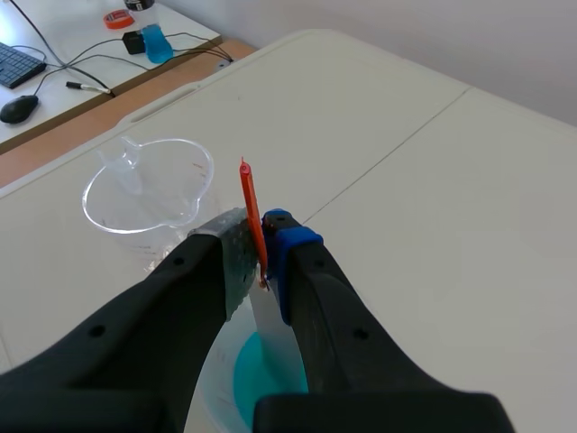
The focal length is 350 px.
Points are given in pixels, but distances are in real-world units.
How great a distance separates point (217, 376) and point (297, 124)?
0.279 m

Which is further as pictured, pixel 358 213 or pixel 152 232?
pixel 358 213

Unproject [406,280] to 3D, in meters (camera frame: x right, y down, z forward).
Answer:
(0.091, 0.054, 0.284)

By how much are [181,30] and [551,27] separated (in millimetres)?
929

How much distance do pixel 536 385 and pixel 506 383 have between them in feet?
0.063

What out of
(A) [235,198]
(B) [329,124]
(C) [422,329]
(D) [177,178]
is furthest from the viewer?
(B) [329,124]

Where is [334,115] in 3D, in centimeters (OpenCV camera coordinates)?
(4.8, -11.7, 41.7)

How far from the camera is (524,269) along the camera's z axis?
0.920 ft

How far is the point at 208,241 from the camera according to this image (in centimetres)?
9.9

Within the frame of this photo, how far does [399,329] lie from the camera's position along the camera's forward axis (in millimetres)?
261

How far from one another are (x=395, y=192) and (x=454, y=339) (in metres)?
0.142

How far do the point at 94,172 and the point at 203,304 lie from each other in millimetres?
363

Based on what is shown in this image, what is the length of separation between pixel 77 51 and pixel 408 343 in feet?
3.825

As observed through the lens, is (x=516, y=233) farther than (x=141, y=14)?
No

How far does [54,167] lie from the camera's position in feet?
1.306

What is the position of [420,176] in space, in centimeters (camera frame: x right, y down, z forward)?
(12.6, -3.7, 34.8)

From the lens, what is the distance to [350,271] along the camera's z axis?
0.959 ft

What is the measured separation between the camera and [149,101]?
84.1cm

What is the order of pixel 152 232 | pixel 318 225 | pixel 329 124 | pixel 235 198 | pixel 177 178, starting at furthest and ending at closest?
pixel 329 124
pixel 235 198
pixel 318 225
pixel 177 178
pixel 152 232

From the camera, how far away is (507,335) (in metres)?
0.251

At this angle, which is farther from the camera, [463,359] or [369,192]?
[369,192]

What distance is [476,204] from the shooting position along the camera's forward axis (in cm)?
32.2

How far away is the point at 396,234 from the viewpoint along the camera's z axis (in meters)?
0.310
